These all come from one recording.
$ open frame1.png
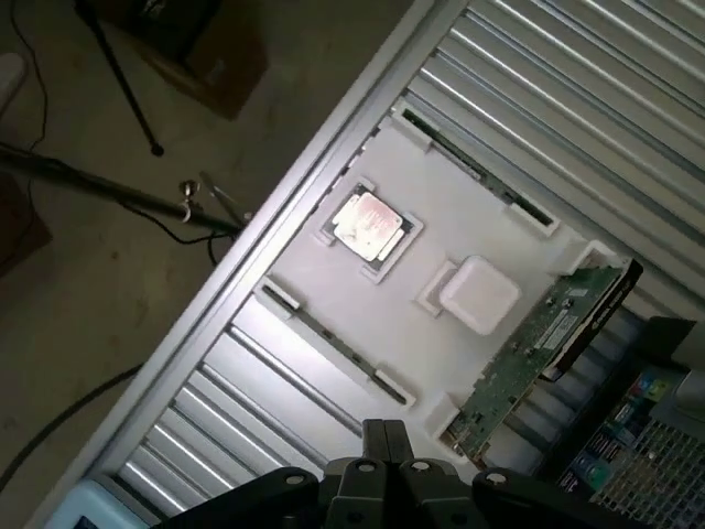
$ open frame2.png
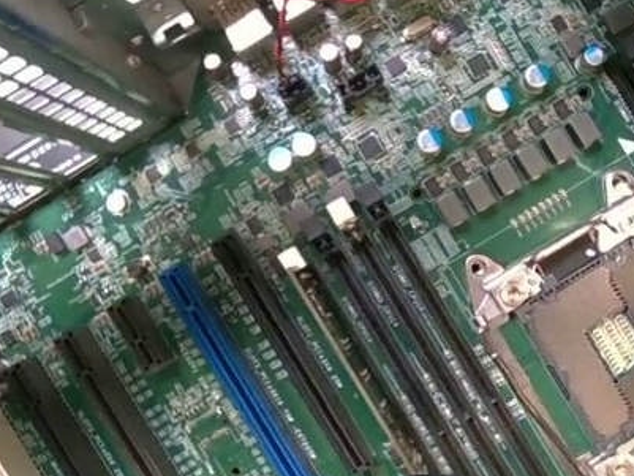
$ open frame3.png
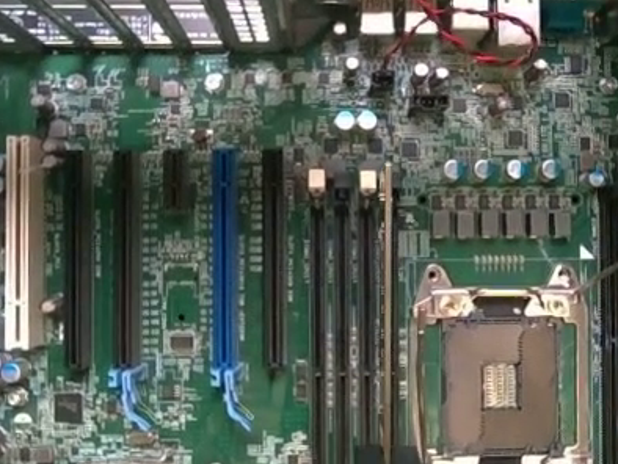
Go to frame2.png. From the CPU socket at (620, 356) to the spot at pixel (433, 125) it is 10.2 centimeters.
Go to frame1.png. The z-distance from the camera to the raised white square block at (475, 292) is 19.3 centimeters.
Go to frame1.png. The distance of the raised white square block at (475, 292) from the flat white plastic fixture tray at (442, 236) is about 14.9 centimeters.
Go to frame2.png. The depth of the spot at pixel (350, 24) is 21.5 centimeters.
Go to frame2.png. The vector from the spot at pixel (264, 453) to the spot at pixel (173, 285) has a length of 6.6 centimeters.
